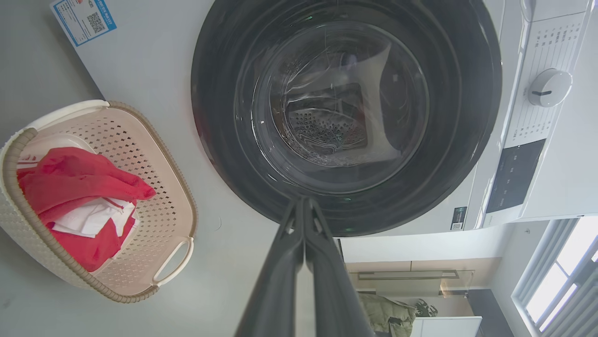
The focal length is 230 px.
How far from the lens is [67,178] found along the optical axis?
0.263 m
